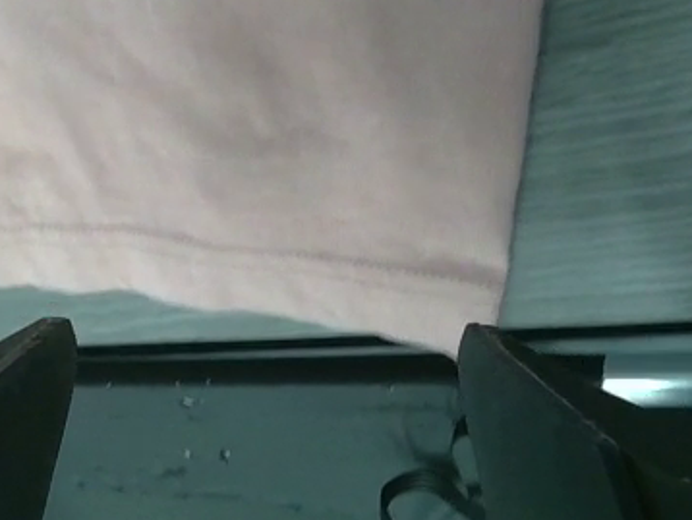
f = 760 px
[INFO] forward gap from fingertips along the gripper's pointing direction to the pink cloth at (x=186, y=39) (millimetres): 62
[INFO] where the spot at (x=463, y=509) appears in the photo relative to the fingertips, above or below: below
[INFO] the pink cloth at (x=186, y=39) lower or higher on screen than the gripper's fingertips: higher
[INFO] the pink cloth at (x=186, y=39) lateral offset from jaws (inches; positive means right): -0.7
